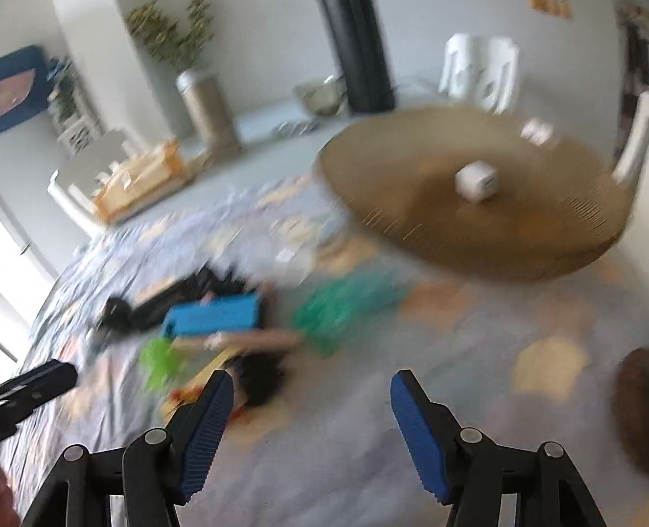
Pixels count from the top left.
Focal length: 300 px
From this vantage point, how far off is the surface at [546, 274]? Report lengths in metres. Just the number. 0.133
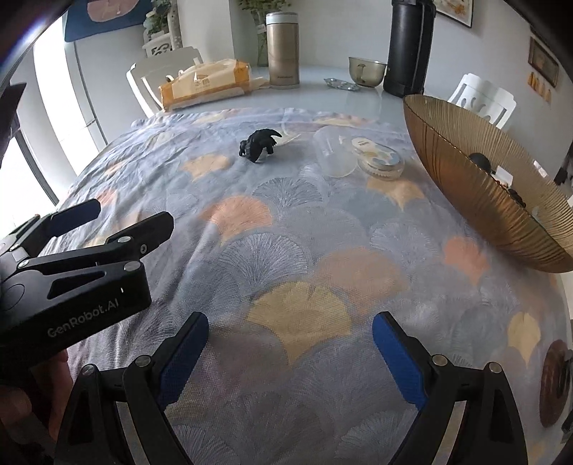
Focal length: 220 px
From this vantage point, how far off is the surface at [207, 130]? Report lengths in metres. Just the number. 0.258
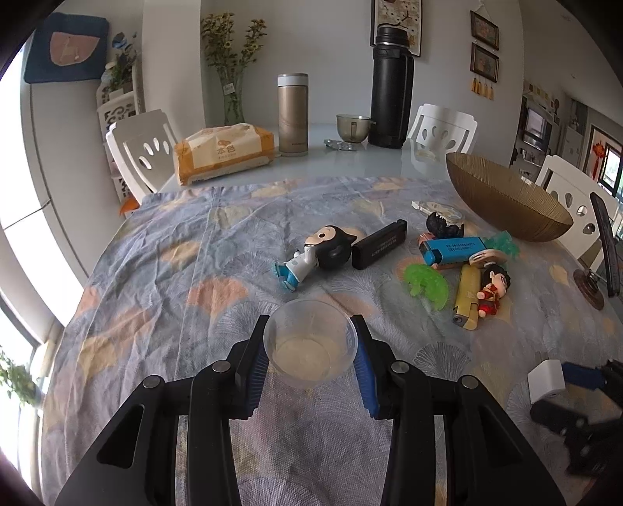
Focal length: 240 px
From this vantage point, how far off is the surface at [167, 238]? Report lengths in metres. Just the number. 0.251
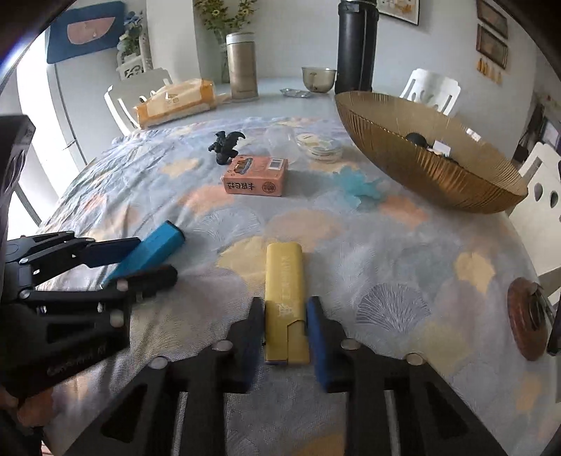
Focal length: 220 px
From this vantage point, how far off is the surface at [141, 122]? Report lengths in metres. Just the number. 0.363
